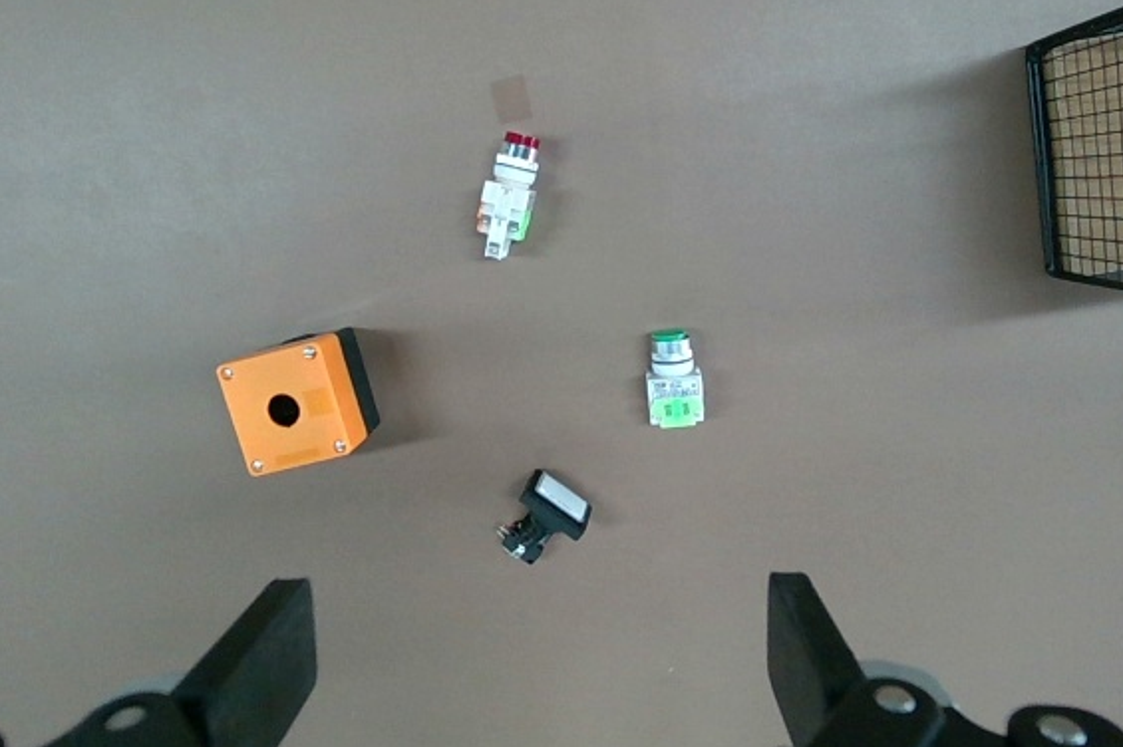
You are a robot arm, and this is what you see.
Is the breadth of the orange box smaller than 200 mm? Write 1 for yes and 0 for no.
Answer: 1
